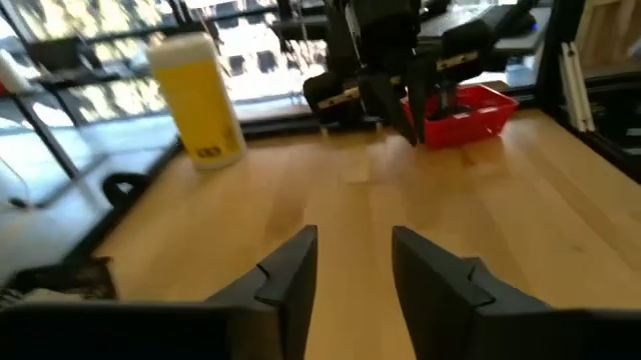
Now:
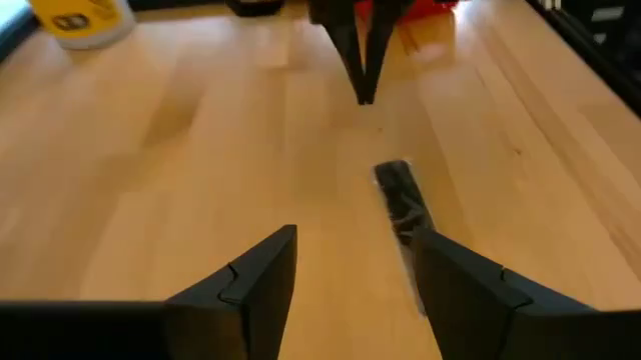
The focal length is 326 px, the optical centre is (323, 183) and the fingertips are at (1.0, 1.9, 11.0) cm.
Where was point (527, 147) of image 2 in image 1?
[585, 245]
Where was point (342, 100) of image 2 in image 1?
[416, 207]
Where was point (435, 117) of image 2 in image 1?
[499, 221]
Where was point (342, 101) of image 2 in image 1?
[416, 208]
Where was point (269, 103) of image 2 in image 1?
[358, 210]
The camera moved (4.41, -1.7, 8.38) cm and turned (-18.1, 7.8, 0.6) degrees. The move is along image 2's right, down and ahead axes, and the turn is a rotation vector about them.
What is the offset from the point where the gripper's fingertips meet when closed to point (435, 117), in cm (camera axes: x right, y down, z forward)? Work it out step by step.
Same point in image 1: (499, 221)
Lens distortion: small, but the parallax is too slight for a reliable depth
Depth ≈ 31.3 cm
Right of the camera = (x - centre x) × depth / focal length = (435 - 323) × 31.3 / 326 = 10.8 cm
Down from the camera = (y - centre y) × depth / focal length = (117 - 183) × 31.3 / 326 = -6.3 cm
From the fingertips = (right, down, depth) - fingertips = (10.8, -6.3, 31.3) - (1.0, 1.9, 11.0) = (9.8, -8.2, 20.3) cm
Between the fingers? no
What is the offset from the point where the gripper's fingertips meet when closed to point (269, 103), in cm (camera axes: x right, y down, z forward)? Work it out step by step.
Same point in image 1: (358, 210)
Lens distortion: small
Without the rotation = (358, 210) rotated by (18.1, -7.8, -0.6) degrees = (313, 105)
Disparity in x = 313 - 269 = 44 px
Pixels from centre = 313 - 323 = -10 px
Depth = (focal length × move right - pixels from centre × move ahead) / disparity = (326 × 4.41 - (-10) × 8.38) / 44 = (1437.66 - (-83.8)) / 44 = 1521.46 / 44 = 34.6 cm
Right of the camera = (x - centre x) × depth / focal length = (269 - 323) × 34.6 / 326 = -5.7 cm
Down from the camera = (y - centre y) × depth / focal length = (103 - 183) × 34.6 / 326 = -8.5 cm
From the fingertips = (right, down, depth) - fingertips = (-5.7, -8.5, 34.6) - (1.0, 1.9, 11.0) = (-6.7, -10.4, 23.6) cm
Between the fingers? no
